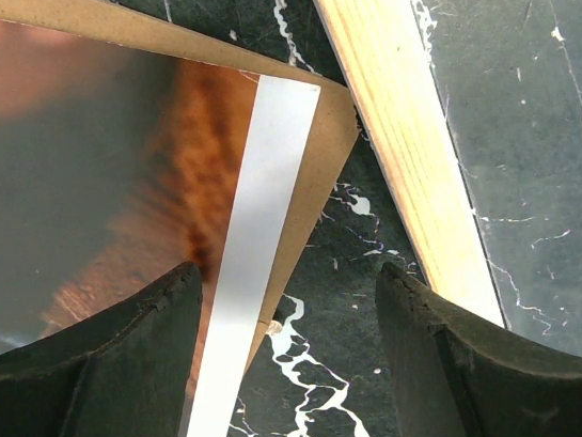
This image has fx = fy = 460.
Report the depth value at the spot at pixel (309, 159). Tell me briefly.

The spot at pixel (309, 159) has a depth from the camera of 13.0 centimeters.

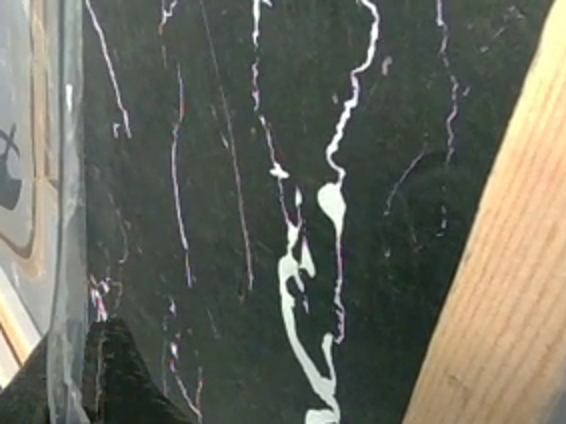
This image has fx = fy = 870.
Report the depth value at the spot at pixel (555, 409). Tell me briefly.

The spot at pixel (555, 409) has a depth from the camera of 8.5 centimeters.

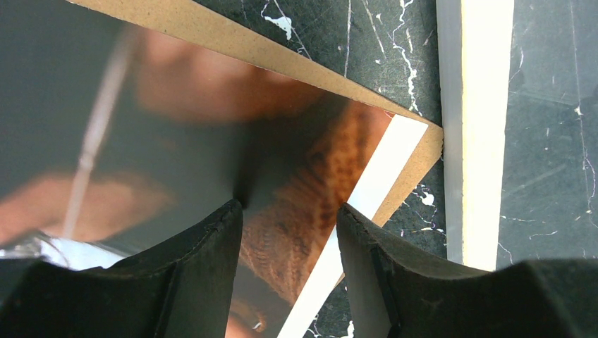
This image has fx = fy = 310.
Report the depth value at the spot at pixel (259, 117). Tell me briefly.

The spot at pixel (259, 117) has a depth from the camera of 12.9 centimeters.

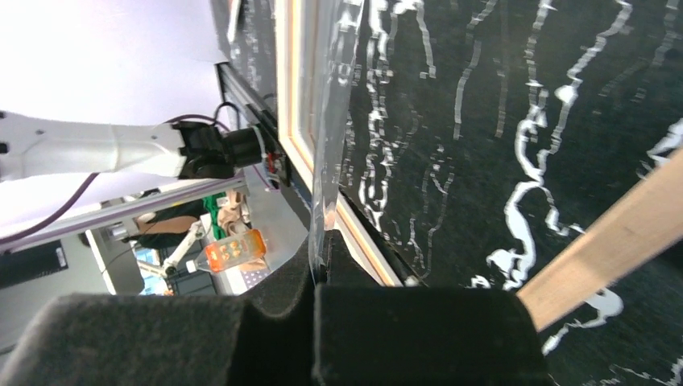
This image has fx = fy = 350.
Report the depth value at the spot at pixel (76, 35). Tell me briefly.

The spot at pixel (76, 35) has a depth from the camera of 63.0 centimeters.

